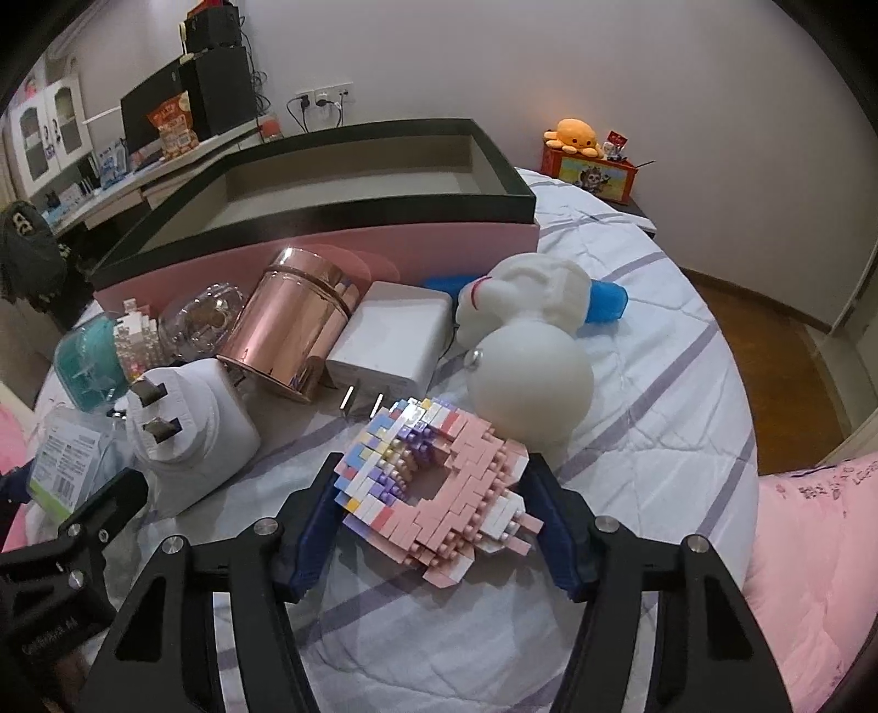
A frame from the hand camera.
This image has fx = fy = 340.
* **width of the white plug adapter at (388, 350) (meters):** 0.04
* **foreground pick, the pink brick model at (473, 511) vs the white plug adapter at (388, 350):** pink brick model
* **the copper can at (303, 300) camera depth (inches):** 5
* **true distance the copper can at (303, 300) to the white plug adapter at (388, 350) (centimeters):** 4
